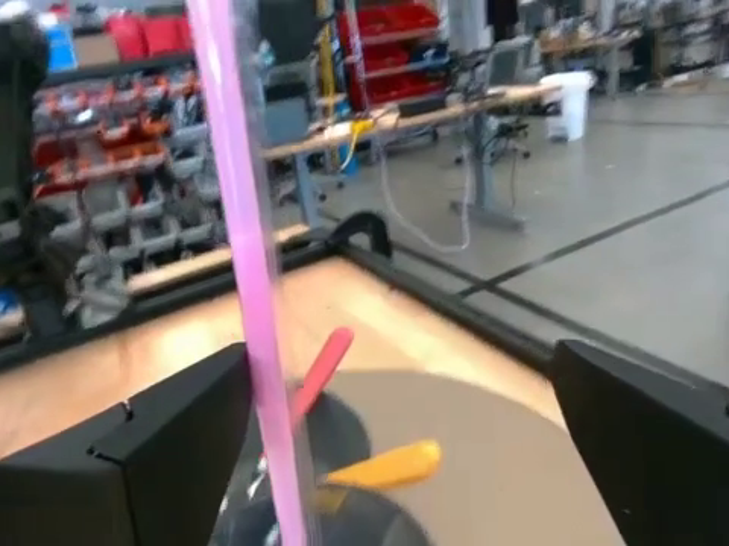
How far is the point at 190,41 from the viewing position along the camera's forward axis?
1930 millimetres

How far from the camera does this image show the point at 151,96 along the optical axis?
1903 millimetres

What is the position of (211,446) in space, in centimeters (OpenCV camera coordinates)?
(-2.6, 2.9, 8.2)

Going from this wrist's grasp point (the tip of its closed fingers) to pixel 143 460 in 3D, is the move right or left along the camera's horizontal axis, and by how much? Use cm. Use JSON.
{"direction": "left", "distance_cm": 3.6}

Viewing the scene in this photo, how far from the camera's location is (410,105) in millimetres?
2529

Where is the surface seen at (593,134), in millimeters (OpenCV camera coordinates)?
(2122, -1291, 4596)

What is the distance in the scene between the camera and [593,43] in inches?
199.72

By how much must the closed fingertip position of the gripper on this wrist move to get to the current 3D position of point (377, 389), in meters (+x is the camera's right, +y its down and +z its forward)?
(0.002, 0.078, 0.300)

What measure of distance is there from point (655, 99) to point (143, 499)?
6.428m

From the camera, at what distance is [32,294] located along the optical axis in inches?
20.92

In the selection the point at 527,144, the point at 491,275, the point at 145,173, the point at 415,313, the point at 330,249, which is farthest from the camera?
the point at 527,144

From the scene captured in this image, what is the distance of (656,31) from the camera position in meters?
5.130

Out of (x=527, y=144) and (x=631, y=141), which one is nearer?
(x=631, y=141)

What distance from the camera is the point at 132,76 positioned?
6.187 feet

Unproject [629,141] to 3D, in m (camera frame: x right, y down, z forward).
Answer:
(2.247, -1.114, 4.198)

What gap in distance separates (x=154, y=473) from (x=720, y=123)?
540.7cm

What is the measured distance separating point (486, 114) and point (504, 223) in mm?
655

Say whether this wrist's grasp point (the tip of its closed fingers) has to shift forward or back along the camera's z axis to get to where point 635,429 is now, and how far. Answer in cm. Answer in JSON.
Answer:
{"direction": "back", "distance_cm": 2.9}

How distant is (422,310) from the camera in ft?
1.699

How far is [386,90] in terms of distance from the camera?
415.3 centimetres

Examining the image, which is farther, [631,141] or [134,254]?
[631,141]

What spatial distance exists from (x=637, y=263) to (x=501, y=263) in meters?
0.607

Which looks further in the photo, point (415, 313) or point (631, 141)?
point (631, 141)

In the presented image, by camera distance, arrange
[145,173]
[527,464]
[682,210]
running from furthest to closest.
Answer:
[682,210]
[145,173]
[527,464]

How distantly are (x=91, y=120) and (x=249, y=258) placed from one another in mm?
2148

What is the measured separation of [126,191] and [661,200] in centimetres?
288.8

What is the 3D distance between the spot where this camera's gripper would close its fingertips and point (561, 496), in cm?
23.8
